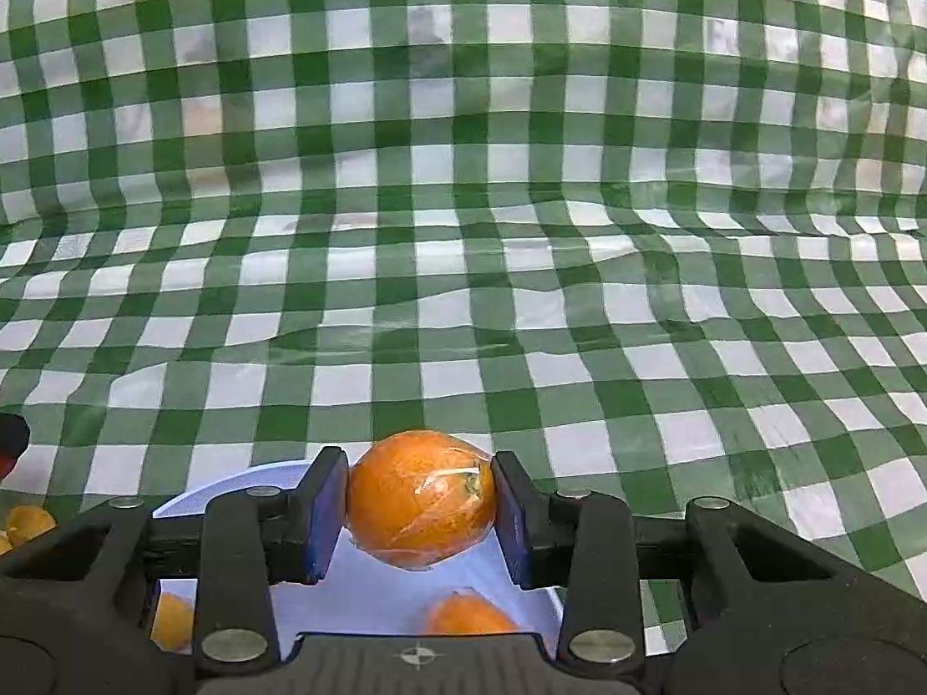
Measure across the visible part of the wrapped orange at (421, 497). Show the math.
Actual size ≈ 3.0 cm
Edges: (421, 430), (421, 569)
Size in the image = 569 - 430 = 139 px
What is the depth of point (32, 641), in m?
0.050
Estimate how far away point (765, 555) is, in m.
0.076
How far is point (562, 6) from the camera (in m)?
0.433
